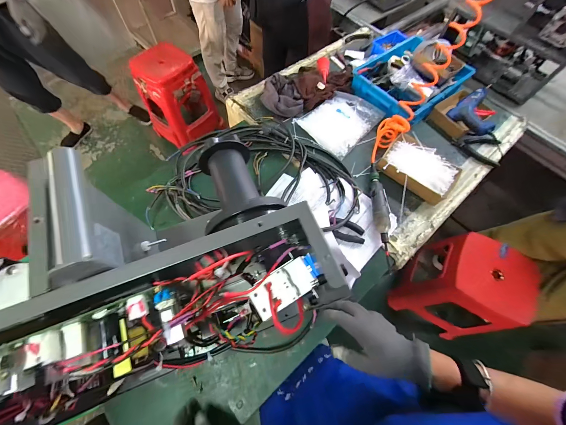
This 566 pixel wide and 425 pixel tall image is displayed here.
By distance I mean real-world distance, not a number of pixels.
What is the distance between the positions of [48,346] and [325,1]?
1.248 meters

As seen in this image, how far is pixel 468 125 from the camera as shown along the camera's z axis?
806 mm

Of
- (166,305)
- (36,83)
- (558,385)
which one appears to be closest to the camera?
(166,305)

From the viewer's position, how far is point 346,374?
17.41 inches

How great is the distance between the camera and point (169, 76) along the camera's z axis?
48.99 inches

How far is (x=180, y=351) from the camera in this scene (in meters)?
0.490

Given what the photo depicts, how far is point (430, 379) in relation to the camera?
1.023 ft

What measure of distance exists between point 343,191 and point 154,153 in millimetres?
1503

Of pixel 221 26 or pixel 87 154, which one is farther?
pixel 87 154

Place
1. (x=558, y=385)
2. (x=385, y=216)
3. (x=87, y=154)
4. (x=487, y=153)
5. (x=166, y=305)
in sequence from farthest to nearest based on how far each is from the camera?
(x=87, y=154) → (x=558, y=385) → (x=487, y=153) → (x=385, y=216) → (x=166, y=305)

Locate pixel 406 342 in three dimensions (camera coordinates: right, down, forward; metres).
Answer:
(0.181, 0.190, 0.353)

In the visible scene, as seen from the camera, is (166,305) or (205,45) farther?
(205,45)

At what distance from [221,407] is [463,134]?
104.4cm

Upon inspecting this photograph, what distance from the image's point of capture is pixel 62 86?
1.842 meters

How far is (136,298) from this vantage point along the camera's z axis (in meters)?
0.209

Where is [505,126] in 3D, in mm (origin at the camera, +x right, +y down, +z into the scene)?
(813, -313, 881)

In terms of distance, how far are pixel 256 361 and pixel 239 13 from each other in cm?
189.2

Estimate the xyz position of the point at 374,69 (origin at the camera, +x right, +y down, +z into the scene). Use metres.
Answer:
(0.343, -0.534, 0.904)

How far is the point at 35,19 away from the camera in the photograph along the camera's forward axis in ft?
3.287

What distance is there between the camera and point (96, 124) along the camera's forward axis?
5.763ft

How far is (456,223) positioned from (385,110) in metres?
0.924

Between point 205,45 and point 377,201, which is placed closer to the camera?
point 377,201

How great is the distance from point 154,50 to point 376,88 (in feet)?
3.772
